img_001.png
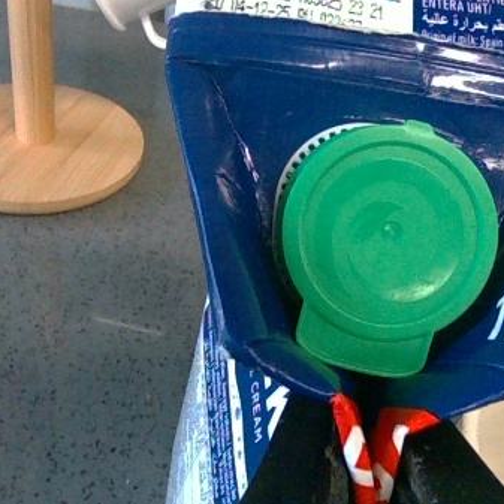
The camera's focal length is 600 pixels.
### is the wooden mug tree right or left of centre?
left

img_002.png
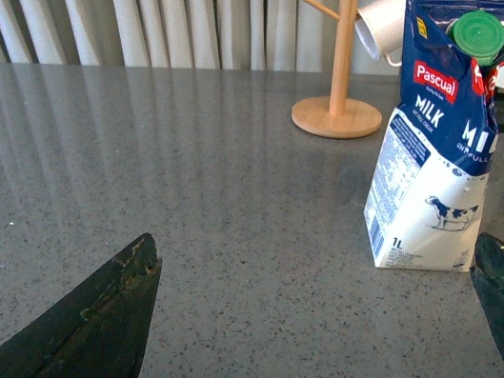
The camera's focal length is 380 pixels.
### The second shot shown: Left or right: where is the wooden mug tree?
right

